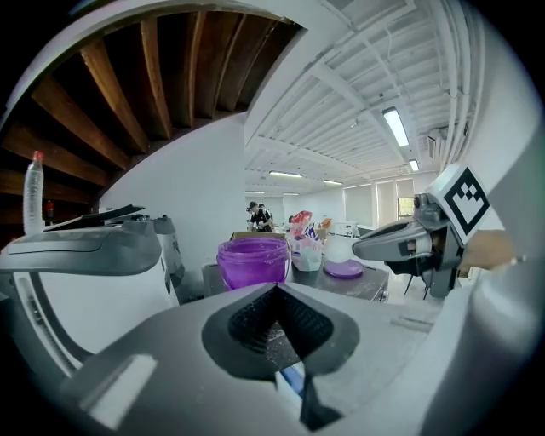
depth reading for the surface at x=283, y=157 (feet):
10.2
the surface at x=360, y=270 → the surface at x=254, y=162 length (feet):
11.6
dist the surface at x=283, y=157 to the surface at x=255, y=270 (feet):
11.0
